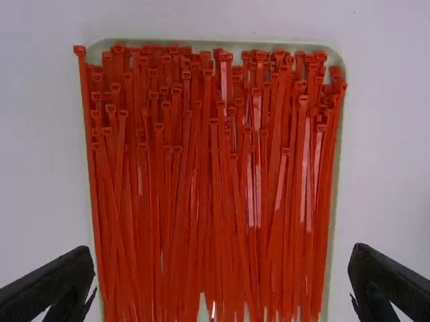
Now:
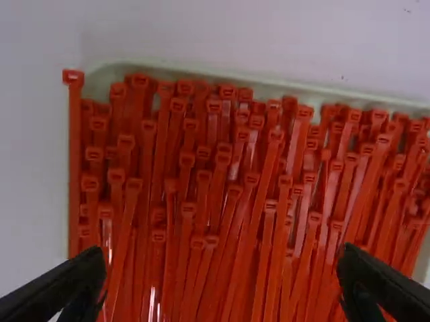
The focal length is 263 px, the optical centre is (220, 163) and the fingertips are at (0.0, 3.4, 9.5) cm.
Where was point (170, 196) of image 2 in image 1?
[146, 119]
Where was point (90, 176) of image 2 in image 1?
[95, 110]
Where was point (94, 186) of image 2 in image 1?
[98, 115]
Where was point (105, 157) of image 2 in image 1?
[103, 98]
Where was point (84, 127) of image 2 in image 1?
[89, 80]
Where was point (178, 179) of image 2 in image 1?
[150, 108]
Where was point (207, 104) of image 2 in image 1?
[162, 58]
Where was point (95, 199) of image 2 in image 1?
[100, 124]
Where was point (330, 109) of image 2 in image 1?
[246, 53]
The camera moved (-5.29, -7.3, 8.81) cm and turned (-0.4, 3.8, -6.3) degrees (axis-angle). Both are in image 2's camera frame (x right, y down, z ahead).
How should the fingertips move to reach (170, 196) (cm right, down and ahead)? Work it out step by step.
In image 1: (146, 119)
Lens distortion: small
Without the rotation = (146, 119) rotated by (0.4, -3.8, 6.3) degrees = (132, 107)
Disparity in y = 107 - 196 = -89 px
Pixels from centre = 107 - 163 = -56 px
Depth = (focal length × move down - pixels from centre × move ahead) / disparity = (263 × (-7.3) - (-56) × 8.81) / (-89) = (-1919.9 - (-493.36)) / (-89) = -1426.54 / (-89) = 16.0 cm
Right of the camera = (x - centre x) × depth / focal length = (170 - 220) × 16.0 / 263 = -3.0 cm
Down from the camera = (y - centre y) × depth / focal length = (196 - 163) × 16.0 / 263 = 2.0 cm
From the fingertips = (right, down, depth) - fingertips = (-3.0, 2.0, 16.0) - (0.0, 3.4, 9.5) = (-3.0, -1.4, 6.5) cm
Would the fingertips close on that exact spot? no
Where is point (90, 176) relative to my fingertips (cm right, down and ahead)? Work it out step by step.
In image 1: (95, 110)
Lens distortion: small
Without the rotation = (95, 110) rotated by (0.4, -3.8, 6.3) degrees = (80, 91)
Disparity in y = 91 - 176 = -85 px
Pixels from centre = 91 - 163 = -72 px
Depth = (focal length × move down - pixels from centre × move ahead) / disparity = (263 × (-7.3) - (-72) × 8.81) / (-85) = (-1919.9 - (-634.32)) / (-85) = -1285.58 / (-85) = 15.1 cm
Right of the camera = (x - centre x) × depth / focal length = (90 - 220) × 15.1 / 263 = -7.5 cm
Down from the camera = (y - centre y) × depth / focal length = (176 - 163) × 15.1 / 263 = 0.7 cm
From the fingertips = (right, down, depth) - fingertips = (-7.5, 0.7, 15.1) - (0.0, 3.4, 9.5) = (-7.5, -2.7, 5.6) cm
Would the fingertips close on that exact spot? no
